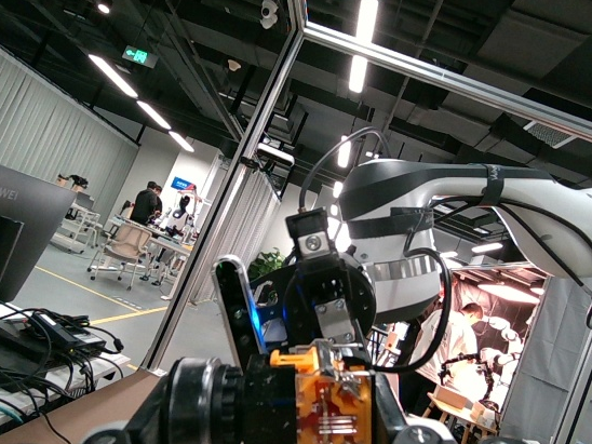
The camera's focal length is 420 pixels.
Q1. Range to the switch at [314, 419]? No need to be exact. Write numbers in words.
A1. one hundred thirty-four millimetres

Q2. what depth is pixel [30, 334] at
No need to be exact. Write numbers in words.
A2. one thousand twenty-two millimetres

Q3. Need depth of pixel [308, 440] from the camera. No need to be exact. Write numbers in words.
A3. one hundred thirty-three millimetres

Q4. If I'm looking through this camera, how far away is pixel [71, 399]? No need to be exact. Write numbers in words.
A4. nine hundred forty millimetres

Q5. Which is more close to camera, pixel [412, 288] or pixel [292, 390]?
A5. pixel [292, 390]

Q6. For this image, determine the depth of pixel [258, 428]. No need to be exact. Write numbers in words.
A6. one hundred thirty-two millimetres

